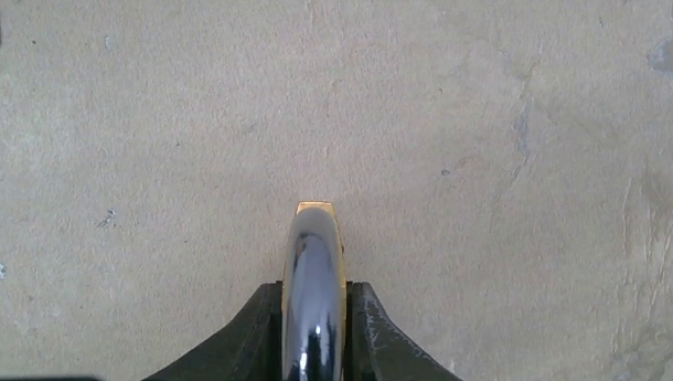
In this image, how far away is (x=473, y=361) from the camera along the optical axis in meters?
0.169

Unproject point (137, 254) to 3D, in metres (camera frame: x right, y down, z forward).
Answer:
(-0.065, 0.021, 0.155)

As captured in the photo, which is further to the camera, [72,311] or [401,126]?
[401,126]

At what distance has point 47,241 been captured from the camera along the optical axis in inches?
5.97

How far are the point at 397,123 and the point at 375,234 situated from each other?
1.63 inches

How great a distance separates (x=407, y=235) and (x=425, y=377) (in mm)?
94

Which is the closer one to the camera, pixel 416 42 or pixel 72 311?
pixel 72 311

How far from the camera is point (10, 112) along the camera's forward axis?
6.06 inches

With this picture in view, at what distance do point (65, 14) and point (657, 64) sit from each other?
22.5 centimetres

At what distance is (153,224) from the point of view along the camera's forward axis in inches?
6.19

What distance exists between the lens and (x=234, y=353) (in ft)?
0.286

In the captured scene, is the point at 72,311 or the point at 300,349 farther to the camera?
the point at 72,311

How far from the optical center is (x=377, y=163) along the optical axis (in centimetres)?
17.2

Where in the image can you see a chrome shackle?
(313, 308)

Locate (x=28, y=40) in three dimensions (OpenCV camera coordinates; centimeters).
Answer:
(-10.0, -4.9, 15.7)

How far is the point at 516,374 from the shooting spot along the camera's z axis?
0.172 m

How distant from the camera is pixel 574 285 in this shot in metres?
0.179

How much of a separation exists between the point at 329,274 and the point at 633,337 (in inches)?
5.57
